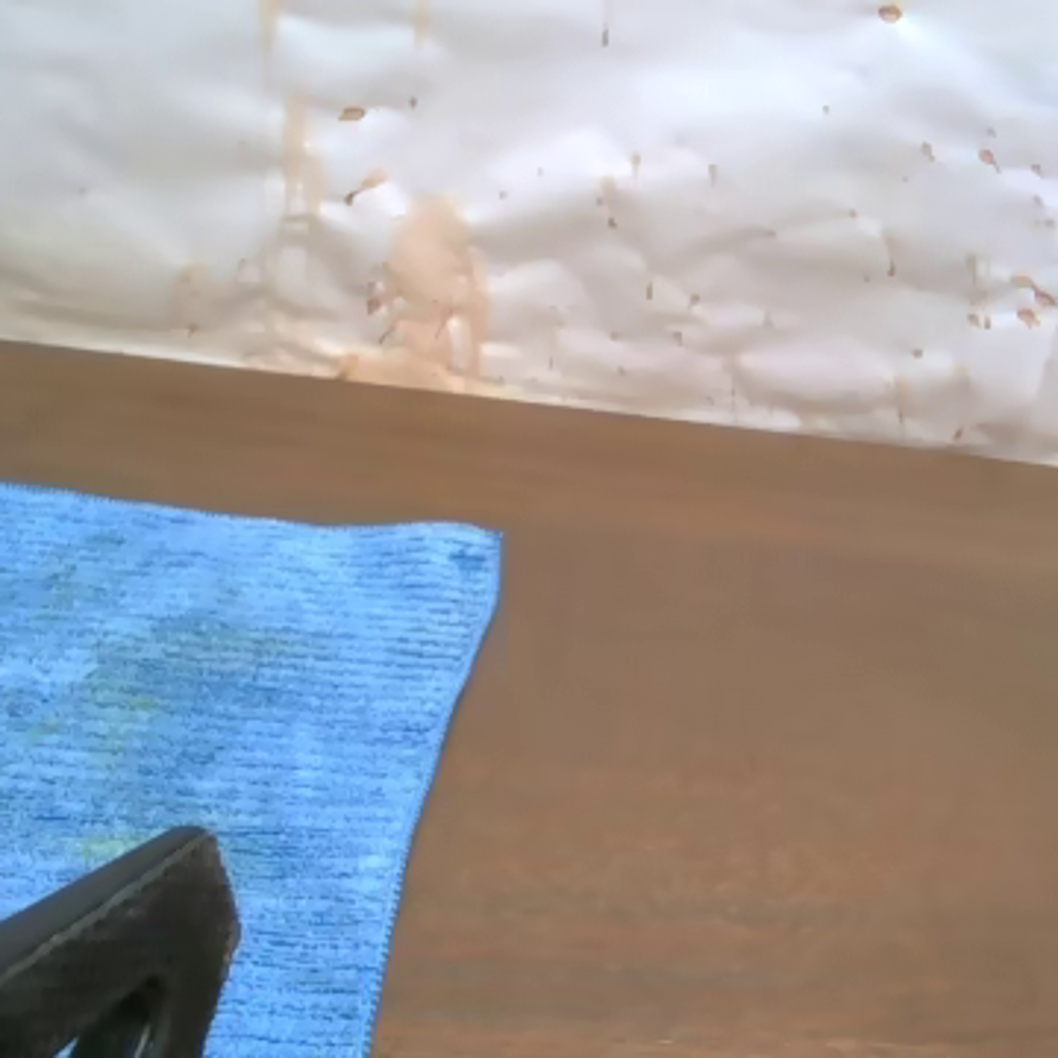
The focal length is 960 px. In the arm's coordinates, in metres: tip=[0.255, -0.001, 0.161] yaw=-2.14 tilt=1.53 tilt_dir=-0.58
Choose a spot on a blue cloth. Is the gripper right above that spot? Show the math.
Blue cloth: pixel (63, 671)
Spot straight below the gripper: below the image
Gap right in the image ≈ -0.207 m
Gap up in the image ≈ 0.193 m
Image right, in the arm's axes = (cos(yaw), sin(yaw)) = (cos(-2.14), sin(-2.14)) = (-0.539, -0.842)
Image up, in the arm's axes = (-sin(yaw), cos(yaw)) = (0.842, -0.539)
Move = gap right × image right + gap up × image up = -0.207 × (-0.539, -0.842) + 0.193 × (0.842, -0.539) = (0.274, 0.070) m
Goal = tip + move = (0.255, -0.001) + (0.274, 0.070) = (0.529, 0.069) m
Distance to move = √(0.274² + 0.070²) = 0.283 m
Lined up (within 0.02 m)? 0.283 ≥ 0.02, so no
